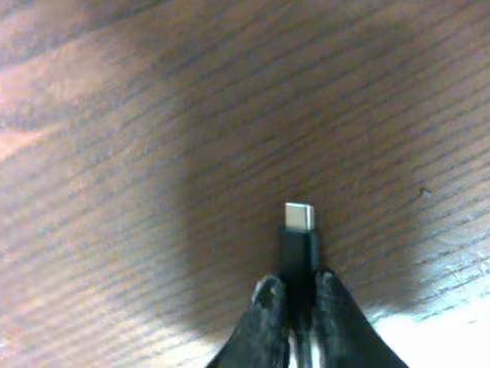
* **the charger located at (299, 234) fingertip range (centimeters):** 2.0
